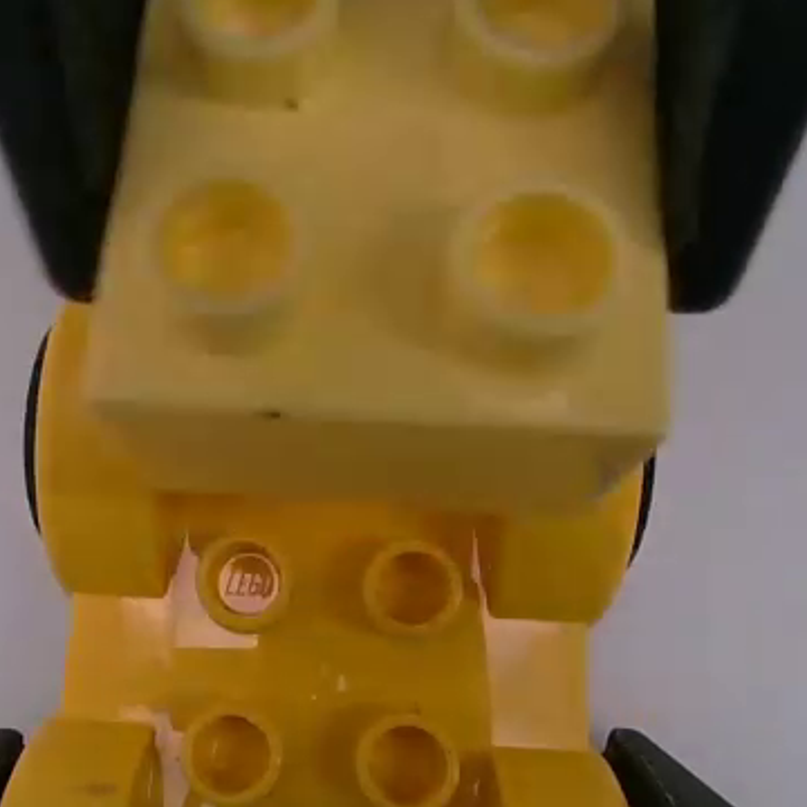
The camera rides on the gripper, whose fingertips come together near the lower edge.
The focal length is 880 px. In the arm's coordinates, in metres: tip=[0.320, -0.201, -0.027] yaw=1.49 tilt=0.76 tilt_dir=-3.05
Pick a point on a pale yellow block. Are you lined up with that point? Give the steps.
Pale yellow block: at (379, 258)
Spot straight below the gripper: (303, 783)
Offset right in the image ~ 0.013 m
Offset up in the image ~ 0.032 m
Image right, in the arm's axes = (cos(yaw), sin(yaw)) = (cos(1.49), sin(1.49)) = (0.081, 0.997)
Image up, in the arm's axes = (-sin(yaw), cos(yaw)) = (-0.997, 0.081)
Move = offset right * image right + offset up * image up = 0.013 * (0.081, 0.997) + 0.032 * (-0.997, 0.081) = (-0.031, 0.016) m
Target = tip + move = (0.320, -0.201) + (-0.031, 0.016) = (0.289, -0.185) m
Distance to move = sqrt((-0.031)**2 + 0.016**2) = 0.035 m
Lined up (within 0.02 m)? 0.035 >= 0.02, so no
